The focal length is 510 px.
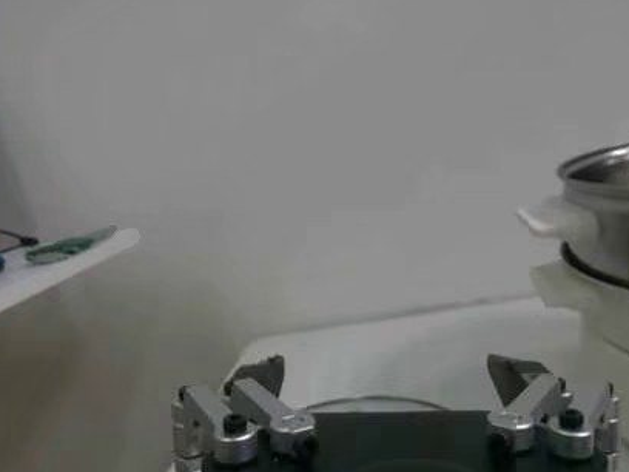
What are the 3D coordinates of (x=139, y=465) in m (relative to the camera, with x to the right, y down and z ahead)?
(-0.300, 0.395, 0.893)

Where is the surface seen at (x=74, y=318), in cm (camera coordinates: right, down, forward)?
(-38.1, 13.2, 84.4)

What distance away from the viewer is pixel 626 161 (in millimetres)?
471

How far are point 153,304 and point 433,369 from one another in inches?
18.11

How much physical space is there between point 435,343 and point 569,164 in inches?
11.52

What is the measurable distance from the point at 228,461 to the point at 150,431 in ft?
2.633

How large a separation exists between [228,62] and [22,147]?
1.115 ft

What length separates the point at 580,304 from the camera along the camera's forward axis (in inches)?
14.83

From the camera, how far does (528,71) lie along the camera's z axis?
0.643m

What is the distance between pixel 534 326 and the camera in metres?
0.622

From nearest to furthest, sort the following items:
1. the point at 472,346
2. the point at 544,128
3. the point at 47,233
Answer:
the point at 472,346 → the point at 544,128 → the point at 47,233

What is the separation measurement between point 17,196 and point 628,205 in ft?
2.683

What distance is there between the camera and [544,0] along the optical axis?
618 millimetres

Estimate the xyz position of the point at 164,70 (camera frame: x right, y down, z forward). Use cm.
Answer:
(-20.5, -22.8, 72.3)

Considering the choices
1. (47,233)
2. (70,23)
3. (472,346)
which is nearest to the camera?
(472,346)

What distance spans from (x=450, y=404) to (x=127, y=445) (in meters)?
0.626

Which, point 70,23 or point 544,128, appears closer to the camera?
point 544,128

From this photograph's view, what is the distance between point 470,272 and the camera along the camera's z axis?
724 millimetres

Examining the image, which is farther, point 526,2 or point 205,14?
point 205,14

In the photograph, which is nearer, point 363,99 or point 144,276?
point 363,99

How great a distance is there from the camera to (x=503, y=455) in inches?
5.73

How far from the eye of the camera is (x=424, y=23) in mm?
650

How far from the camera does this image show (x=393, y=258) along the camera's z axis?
73.7cm
